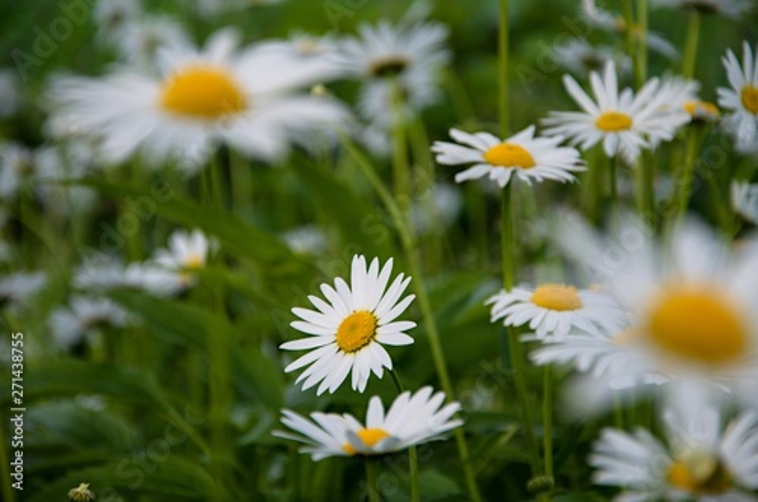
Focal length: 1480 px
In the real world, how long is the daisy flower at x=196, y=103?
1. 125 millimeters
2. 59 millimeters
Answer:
2
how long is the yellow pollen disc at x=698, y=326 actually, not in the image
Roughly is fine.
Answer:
16 millimeters
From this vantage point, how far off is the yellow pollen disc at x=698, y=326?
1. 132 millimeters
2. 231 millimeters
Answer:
2
